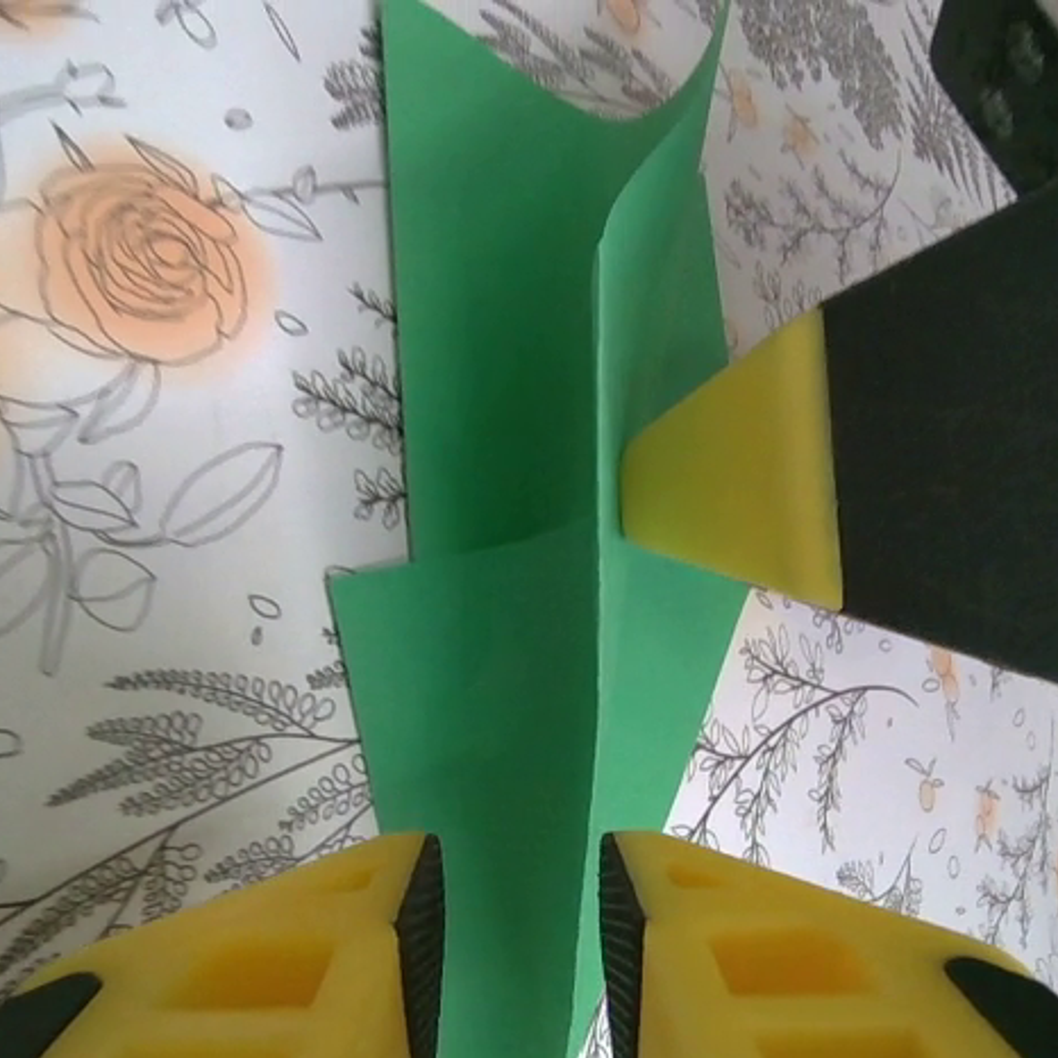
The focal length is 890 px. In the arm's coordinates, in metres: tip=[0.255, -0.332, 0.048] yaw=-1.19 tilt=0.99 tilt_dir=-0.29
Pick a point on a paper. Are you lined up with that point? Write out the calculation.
Paper: at (498, 341)
Where the gripper would land if lowered straight down: (350, 855)
Offset right in the picture: about 0.022 m
Offset up in the picture: about 0.081 m
Picture right, in the arm's axes = (cos(yaw), sin(yaw)) = (cos(-1.19), sin(-1.19)) = (0.372, -0.928)
Picture up, in the arm's axes = (-sin(yaw), cos(yaw)) = (0.928, 0.372)
Move = offset right * picture right + offset up * picture up = 0.022 * (0.372, -0.928) + 0.081 * (0.928, 0.372) = (0.083, 0.010) m
Target = tip + move = (0.255, -0.332) + (0.083, 0.010) = (0.338, -0.322) m
Length of the move = sqrt(0.083^2 + 0.010^2) = 0.084 m
Lined up (within 0.02 m)? 0.084 >= 0.02, so no
